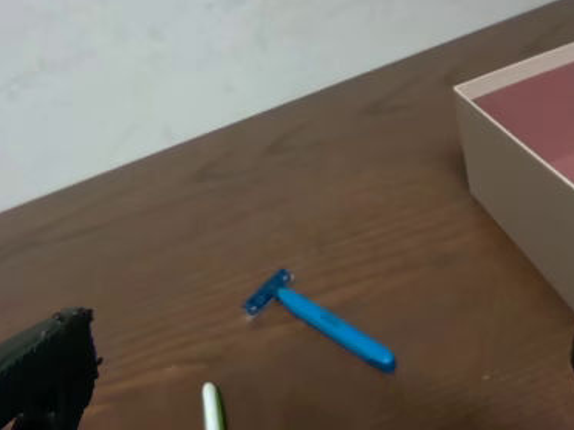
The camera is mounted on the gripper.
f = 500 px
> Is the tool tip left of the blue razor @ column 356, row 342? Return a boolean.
true
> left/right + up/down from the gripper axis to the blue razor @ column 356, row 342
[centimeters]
right 2.0 cm, down 15.1 cm
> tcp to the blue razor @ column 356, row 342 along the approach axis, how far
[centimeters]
approx. 13.9 cm
